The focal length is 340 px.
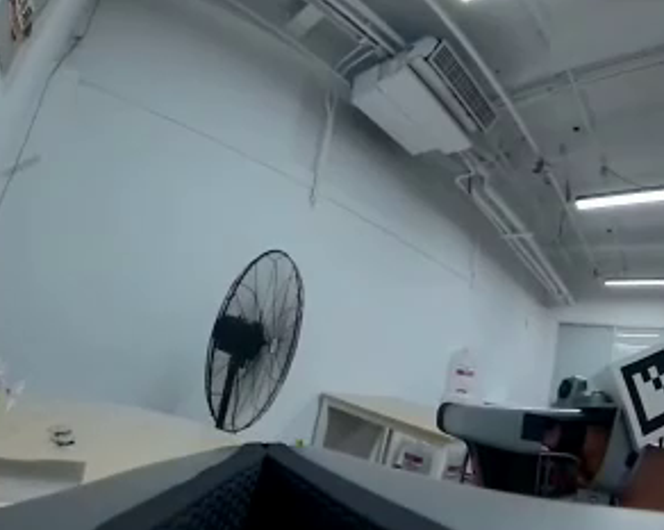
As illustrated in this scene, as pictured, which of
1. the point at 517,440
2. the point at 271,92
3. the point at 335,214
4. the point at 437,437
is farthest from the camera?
the point at 335,214

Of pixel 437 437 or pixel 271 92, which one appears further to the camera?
pixel 271 92

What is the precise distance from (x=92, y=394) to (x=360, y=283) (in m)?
2.028

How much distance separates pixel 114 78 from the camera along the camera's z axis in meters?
1.496

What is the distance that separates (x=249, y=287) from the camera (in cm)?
138.5

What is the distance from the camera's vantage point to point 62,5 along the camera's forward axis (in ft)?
3.114

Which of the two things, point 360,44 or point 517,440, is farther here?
point 360,44

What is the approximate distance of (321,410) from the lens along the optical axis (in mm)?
2423

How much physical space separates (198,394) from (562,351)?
610.6cm

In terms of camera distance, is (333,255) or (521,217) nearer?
(333,255)

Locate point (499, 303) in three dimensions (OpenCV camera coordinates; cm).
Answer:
(226.3, 50.7, 454.1)

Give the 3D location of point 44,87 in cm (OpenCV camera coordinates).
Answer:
(-139.0, -92.2, 121.9)

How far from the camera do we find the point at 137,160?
1.603 m

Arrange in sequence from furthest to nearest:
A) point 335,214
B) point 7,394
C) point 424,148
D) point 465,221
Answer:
point 465,221 > point 424,148 > point 335,214 > point 7,394

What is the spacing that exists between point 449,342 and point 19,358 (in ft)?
12.100

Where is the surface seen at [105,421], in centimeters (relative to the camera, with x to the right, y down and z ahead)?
(-59.3, 43.1, 73.9)

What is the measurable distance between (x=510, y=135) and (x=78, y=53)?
3655mm

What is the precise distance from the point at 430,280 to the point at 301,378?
1731 millimetres

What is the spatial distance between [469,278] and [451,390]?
4.146ft

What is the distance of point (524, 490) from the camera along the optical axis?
0.794ft

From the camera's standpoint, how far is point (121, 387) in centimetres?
149.9

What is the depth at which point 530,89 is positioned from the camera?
2.611 metres

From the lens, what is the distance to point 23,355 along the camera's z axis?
1169 mm
